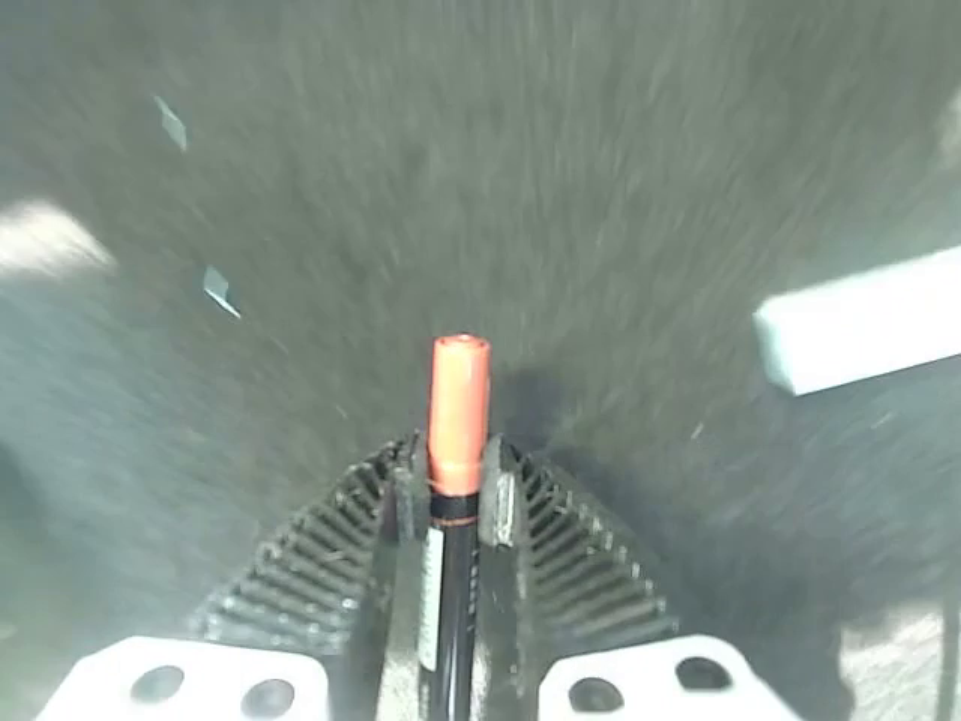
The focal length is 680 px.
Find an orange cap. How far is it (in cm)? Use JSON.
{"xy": [458, 392], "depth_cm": 12.8}
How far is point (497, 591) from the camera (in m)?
0.156
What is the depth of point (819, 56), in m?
0.143
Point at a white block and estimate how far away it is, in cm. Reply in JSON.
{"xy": [865, 332], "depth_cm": 15.4}
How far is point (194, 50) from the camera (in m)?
0.150
